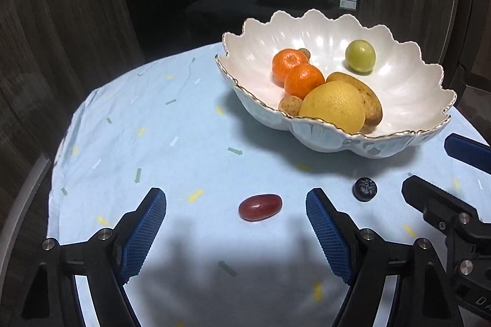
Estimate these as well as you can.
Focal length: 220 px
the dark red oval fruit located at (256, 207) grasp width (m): 0.020
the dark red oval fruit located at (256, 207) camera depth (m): 0.154
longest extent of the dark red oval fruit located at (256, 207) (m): 0.034
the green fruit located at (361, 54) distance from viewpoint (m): 0.250
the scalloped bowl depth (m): 0.197
